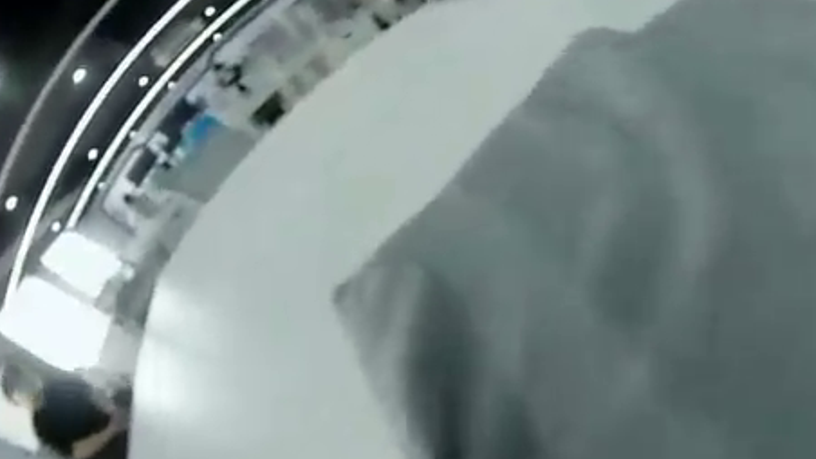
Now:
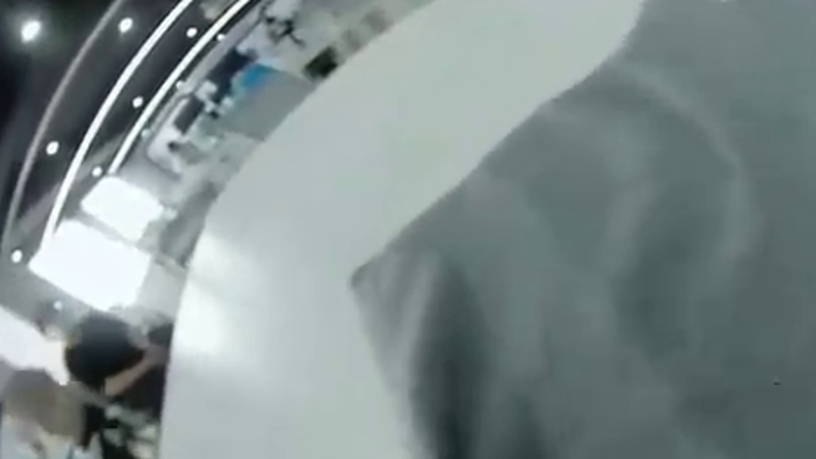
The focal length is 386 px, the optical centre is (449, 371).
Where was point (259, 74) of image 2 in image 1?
[206, 126]
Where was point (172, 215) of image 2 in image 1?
[129, 274]
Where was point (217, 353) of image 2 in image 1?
[171, 426]
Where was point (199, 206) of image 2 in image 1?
[154, 264]
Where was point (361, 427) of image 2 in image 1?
out of view
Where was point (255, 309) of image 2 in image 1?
[201, 384]
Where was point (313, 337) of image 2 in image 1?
[249, 416]
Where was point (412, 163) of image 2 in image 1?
[331, 233]
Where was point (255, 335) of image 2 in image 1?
[202, 411]
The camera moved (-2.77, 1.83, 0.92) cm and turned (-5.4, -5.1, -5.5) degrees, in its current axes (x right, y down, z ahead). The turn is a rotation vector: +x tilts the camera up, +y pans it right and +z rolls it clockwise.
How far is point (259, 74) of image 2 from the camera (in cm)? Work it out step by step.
Match in image 1: (206, 126)
Lens distortion: too large to triangulate
Depth by eye ≈ 203.4 cm
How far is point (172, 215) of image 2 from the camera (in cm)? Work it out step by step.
Match in image 1: (129, 274)
Lens distortion: too large to triangulate
Depth by eye ≈ 192.8 cm
